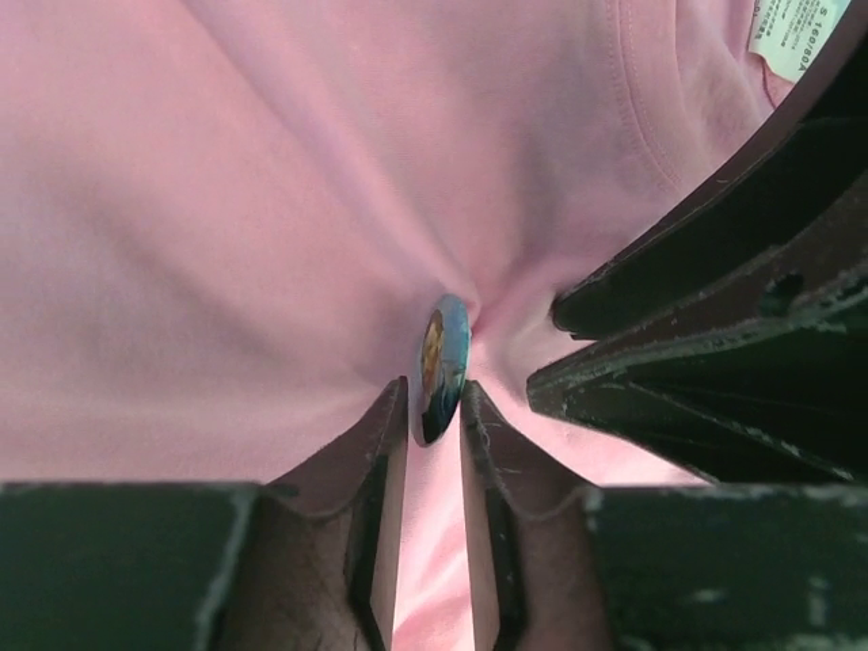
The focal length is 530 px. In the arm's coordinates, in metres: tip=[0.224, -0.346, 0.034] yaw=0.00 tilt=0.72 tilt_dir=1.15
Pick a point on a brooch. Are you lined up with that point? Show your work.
Brooch: pixel (442, 364)
Going straight down, the gripper lands at: (432, 392)
Offset right in the picture ≈ 0.001 m
Offset up in the picture ≈ 0.010 m
Picture right, in the arm's axes = (cos(yaw), sin(yaw)) = (cos(0.00), sin(0.00)) = (1.000, 0.000)
Picture up, in the arm's axes = (-sin(yaw), cos(yaw)) = (0.000, 1.000)
Move = offset right × picture right + offset up × picture up = 0.001 × (1.000, 0.000) + 0.010 × (0.000, 1.000) = (0.001, 0.010) m
New position = tip + move = (0.224, -0.346) + (0.001, 0.010) = (0.225, -0.336) m
Distance to move = √(0.001² + 0.010²) = 0.010 m
Lined up (within 0.02 m)? 0.010 < 0.02, so yes
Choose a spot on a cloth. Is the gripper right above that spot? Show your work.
Cloth: pixel (244, 231)
Going straight down, the gripper lands at: (432, 392)
Offset right in the picture ≈ -0.046 m
Offset up in the picture ≈ 0.045 m
Picture right, in the arm's axes = (cos(yaw), sin(yaw)) = (cos(0.00), sin(0.00)) = (1.000, 0.000)
Picture up, in the arm's axes = (-sin(yaw), cos(yaw)) = (0.000, 1.000)
Move = offset right × picture right + offset up × picture up = -0.046 × (1.000, 0.000) + 0.045 × (0.000, 1.000) = (-0.046, 0.045) m
New position = tip + move = (0.224, -0.346) + (-0.046, 0.045) = (0.178, -0.301) m
Distance to move = √((-0.046)² + 0.045²) = 0.064 m
Lined up (within 0.02 m)? 0.064 ≥ 0.02, so no
